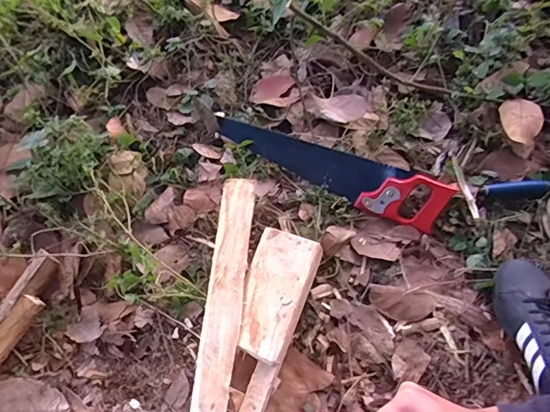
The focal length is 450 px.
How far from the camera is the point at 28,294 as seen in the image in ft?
2.248

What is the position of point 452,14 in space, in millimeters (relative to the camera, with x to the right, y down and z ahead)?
(357, -384, 902)

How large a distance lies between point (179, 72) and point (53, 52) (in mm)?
254

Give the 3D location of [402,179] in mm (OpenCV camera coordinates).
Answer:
(211, -44, 743)

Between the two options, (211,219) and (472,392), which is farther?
(211,219)

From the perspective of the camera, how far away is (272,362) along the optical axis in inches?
24.28

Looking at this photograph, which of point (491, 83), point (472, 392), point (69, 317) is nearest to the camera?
point (472, 392)

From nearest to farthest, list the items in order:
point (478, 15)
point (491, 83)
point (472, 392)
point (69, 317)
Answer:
1. point (472, 392)
2. point (69, 317)
3. point (491, 83)
4. point (478, 15)

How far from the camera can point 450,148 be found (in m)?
0.802

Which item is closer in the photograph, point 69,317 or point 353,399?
point 353,399

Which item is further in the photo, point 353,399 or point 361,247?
point 361,247

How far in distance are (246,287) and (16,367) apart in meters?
0.370

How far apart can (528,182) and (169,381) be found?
66.4cm

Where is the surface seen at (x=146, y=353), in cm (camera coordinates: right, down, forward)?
(-20.1, 23.0, 69.5)

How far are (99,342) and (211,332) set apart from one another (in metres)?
0.196

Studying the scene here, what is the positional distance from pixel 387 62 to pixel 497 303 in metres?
0.503

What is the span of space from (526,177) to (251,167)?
1.545 feet

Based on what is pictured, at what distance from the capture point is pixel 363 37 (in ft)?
3.109

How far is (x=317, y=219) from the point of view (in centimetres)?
76.4

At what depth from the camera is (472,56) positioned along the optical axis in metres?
0.846

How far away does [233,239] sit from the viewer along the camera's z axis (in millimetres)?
688

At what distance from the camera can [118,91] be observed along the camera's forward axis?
0.910 metres

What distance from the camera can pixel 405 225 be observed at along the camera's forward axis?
74.4cm
